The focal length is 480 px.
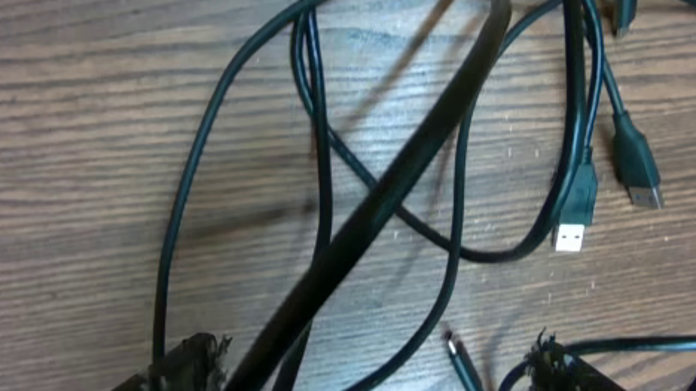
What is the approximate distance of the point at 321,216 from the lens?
0.20 m

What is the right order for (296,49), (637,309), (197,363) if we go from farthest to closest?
1. (637,309)
2. (296,49)
3. (197,363)

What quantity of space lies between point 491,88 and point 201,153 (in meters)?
0.12

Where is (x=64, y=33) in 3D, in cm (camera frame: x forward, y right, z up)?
(19.1, -10.8, 6.2)

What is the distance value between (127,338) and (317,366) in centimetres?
8.0

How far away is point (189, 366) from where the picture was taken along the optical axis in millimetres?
83

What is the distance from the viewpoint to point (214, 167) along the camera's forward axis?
201 millimetres

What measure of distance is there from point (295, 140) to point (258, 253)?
0.05m

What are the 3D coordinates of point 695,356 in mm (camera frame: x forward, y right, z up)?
(229, 175, -81)

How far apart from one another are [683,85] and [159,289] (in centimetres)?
24.9

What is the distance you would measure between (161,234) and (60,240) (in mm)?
39

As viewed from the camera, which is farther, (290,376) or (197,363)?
(290,376)

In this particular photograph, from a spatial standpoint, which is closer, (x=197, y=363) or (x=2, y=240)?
(x=197, y=363)

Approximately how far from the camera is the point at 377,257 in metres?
0.21

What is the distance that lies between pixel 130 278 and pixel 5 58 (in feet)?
0.32

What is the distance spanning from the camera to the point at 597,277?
0.721 ft

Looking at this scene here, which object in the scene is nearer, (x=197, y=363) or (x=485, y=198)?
(x=197, y=363)

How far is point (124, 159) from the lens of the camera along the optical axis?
0.651 feet

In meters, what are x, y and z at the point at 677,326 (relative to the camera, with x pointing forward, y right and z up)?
(0.226, 0.163, -0.065)

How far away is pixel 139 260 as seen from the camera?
8.04 inches

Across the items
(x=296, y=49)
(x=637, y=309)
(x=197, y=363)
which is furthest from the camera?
(x=637, y=309)

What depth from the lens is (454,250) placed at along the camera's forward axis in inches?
8.31

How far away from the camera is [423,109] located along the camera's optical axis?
0.20m
